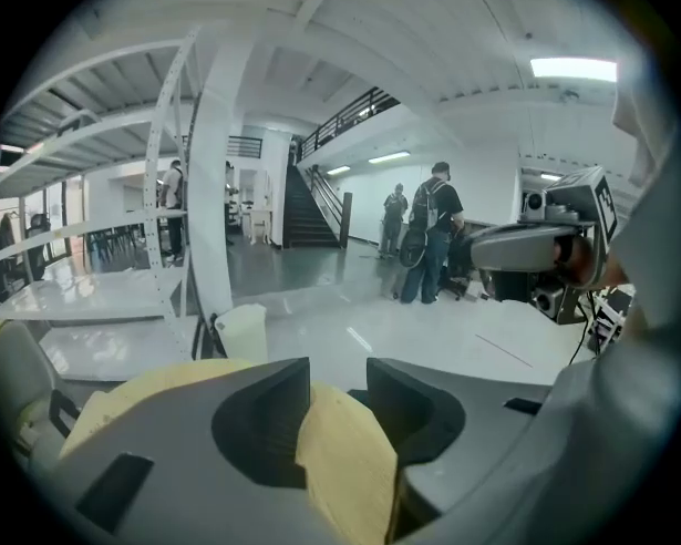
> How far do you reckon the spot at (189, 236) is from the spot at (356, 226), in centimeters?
489.3 centimeters
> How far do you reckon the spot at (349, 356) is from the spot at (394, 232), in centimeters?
283.1 centimeters
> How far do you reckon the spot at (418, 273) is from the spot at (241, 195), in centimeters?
701.7 centimeters
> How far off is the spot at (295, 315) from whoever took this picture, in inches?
67.0 inches
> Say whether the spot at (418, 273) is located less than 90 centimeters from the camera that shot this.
no
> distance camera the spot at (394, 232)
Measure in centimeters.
338.6 centimeters
